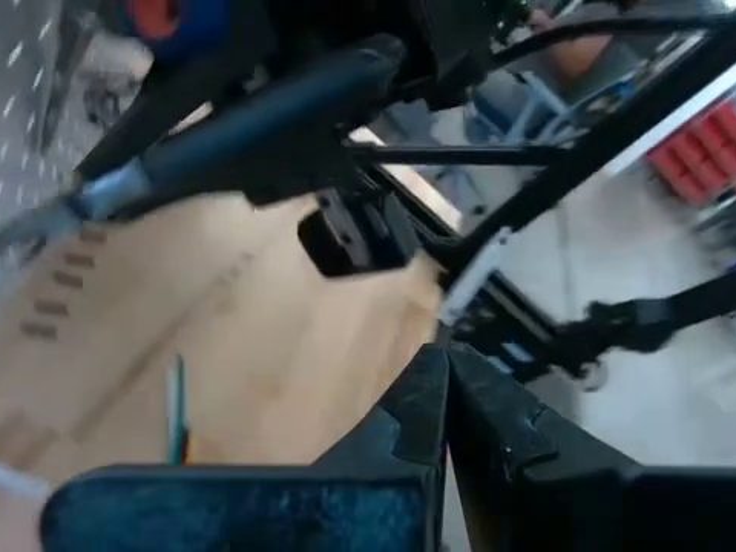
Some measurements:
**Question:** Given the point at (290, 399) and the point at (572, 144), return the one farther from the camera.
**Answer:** The point at (572, 144).

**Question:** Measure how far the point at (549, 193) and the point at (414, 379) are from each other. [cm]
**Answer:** ~59.1 cm.

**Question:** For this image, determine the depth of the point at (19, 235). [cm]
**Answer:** ~16.3 cm.

